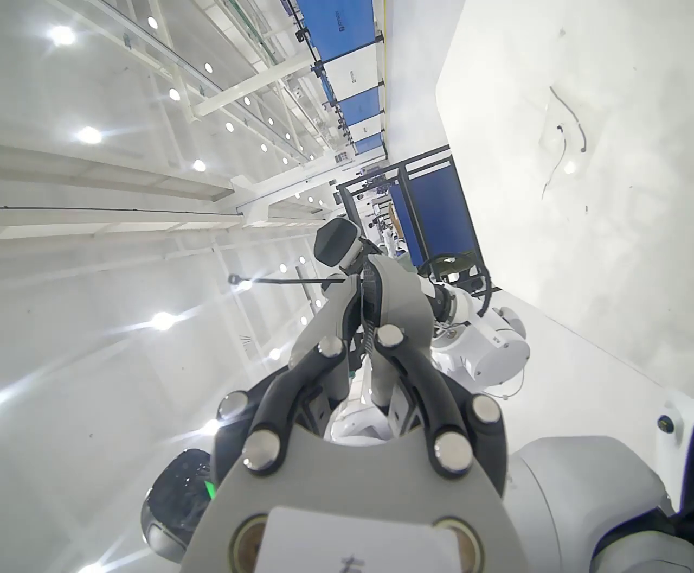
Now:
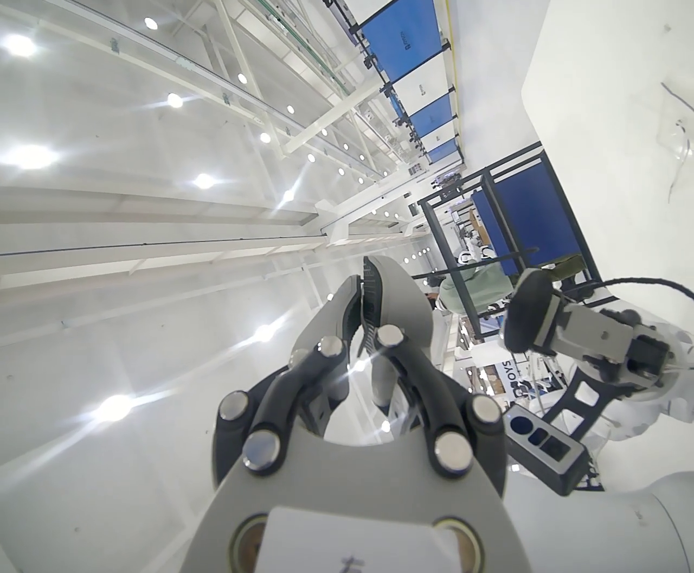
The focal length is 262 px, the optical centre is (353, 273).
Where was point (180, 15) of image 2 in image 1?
out of view
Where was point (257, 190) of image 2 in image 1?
[161, 154]
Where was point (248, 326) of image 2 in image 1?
[141, 313]
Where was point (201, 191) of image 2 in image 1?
[86, 147]
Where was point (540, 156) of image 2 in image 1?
[449, 159]
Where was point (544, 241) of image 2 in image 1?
[445, 237]
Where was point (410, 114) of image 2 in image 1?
[339, 99]
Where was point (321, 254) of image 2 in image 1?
[235, 235]
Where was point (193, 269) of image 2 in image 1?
[72, 242]
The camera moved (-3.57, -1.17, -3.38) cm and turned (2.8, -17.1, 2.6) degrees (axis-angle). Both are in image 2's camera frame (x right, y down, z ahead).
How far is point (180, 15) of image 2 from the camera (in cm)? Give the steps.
Same point in image 1: out of view, so can't triangulate
Depth by eye ≈ 381.1 cm
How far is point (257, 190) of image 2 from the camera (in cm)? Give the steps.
Same point in image 1: (161, 154)
Lens distortion: too large to triangulate
Depth by eye ≈ 439.5 cm
